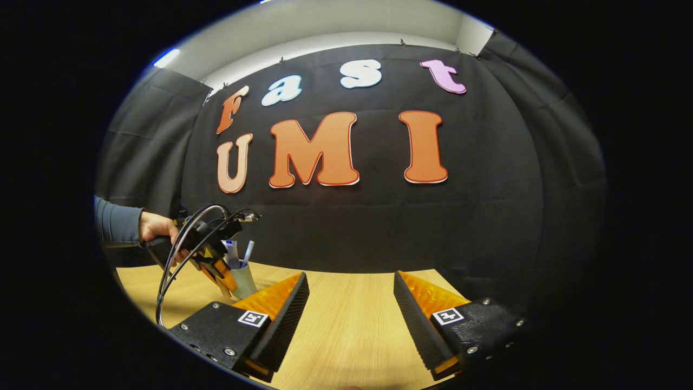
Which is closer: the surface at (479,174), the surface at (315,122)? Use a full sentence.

Of the surface at (479,174) and the surface at (315,122), nearest the camera position is the surface at (479,174).

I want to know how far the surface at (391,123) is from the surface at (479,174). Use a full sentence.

From the surface at (391,123) to the surface at (479,174) it is 0.401 meters.

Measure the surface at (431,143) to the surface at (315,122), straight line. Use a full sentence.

The surface at (315,122) lies at a distance from the surface at (431,143) of about 0.455 meters.

